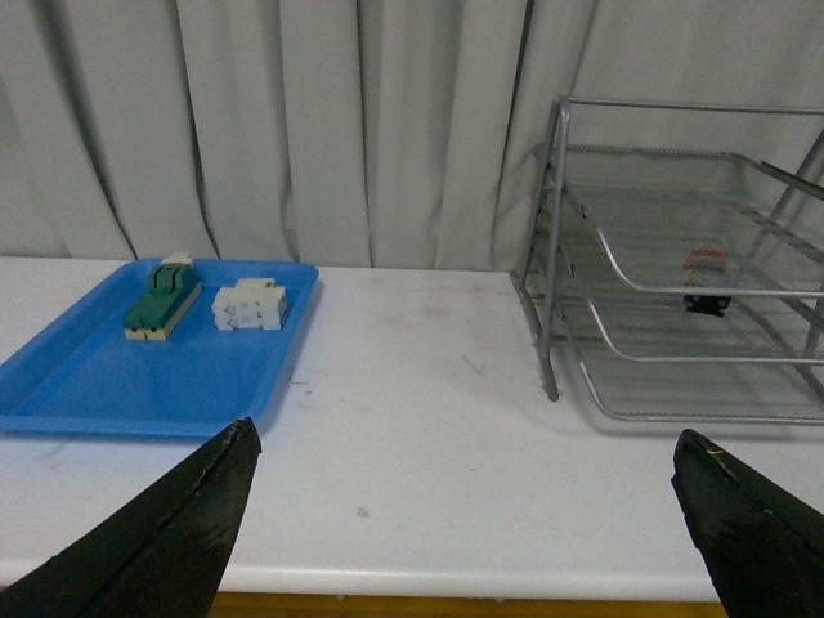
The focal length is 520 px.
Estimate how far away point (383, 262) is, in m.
0.737
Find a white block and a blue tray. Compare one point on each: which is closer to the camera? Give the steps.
White block: pixel (251, 305), depth ≈ 59.4 cm
Blue tray: pixel (77, 385), depth ≈ 51.0 cm
Compare the depths: 51.0 < 59.4
Closer to the camera: blue tray
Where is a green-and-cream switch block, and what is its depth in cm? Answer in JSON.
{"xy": [160, 298], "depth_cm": 61.5}
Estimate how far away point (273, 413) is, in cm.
48.3
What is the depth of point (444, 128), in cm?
62.7
